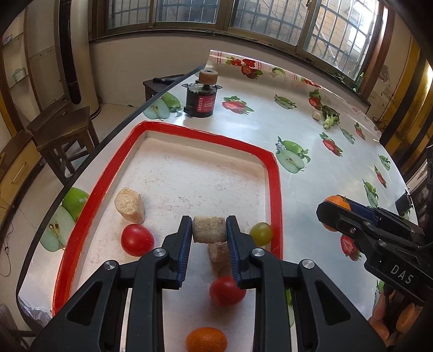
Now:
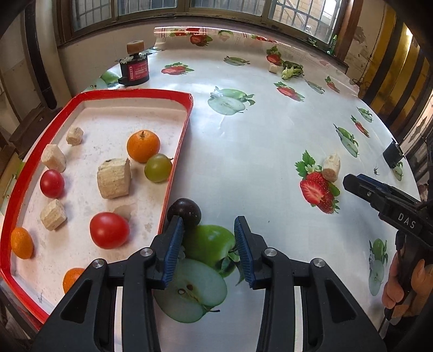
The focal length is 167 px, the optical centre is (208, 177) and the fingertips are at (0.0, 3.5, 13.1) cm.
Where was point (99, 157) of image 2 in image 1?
[190, 211]
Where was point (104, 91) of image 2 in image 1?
[178, 127]
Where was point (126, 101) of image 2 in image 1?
[204, 144]
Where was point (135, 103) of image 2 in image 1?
[213, 148]
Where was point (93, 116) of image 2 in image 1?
[164, 153]
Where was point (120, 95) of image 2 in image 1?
[198, 137]
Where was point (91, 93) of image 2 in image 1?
[161, 124]
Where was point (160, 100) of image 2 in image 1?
[242, 152]
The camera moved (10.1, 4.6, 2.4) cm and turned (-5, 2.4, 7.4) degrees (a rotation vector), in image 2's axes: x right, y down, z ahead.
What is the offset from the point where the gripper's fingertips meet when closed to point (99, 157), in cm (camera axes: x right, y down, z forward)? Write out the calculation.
In image 1: (190, 211)
Lens distortion: too large to triangulate
Depth by eye: about 16.5 cm
Right of the camera: about -12.6 cm
Down from the camera: about -2.4 cm
From the fingertips = (right, down, depth) - fingertips = (-12.6, -2.4, 16.5) - (0.0, 3.5, 13.1) = (-12.6, -5.9, 3.4) cm
Is that point where the fingertips would close? no
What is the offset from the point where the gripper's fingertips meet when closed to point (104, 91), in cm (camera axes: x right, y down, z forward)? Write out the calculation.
In image 1: (178, 127)
Lens distortion: too large to triangulate
Depth by eye: about 19.4 cm
Right of the camera: about -15.9 cm
Down from the camera: about -13.1 cm
From the fingertips = (right, down, depth) - fingertips = (-15.9, -13.1, 19.4) - (0.0, 3.5, 13.1) = (-15.9, -16.6, 6.3) cm
Is that point where the fingertips would close? no
